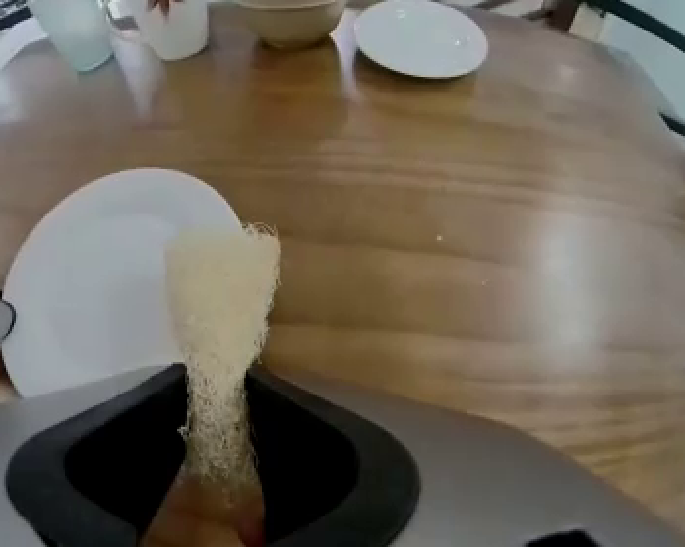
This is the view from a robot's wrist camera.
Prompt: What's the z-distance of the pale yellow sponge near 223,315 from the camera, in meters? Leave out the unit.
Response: 0.097

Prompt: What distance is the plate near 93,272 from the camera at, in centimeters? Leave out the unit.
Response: 12.5

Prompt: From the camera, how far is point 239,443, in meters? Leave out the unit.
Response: 0.096

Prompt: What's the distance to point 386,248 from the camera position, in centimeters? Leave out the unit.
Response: 16.1

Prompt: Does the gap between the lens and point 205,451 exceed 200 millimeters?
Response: No

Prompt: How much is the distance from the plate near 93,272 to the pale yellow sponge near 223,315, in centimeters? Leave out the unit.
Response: 9.7

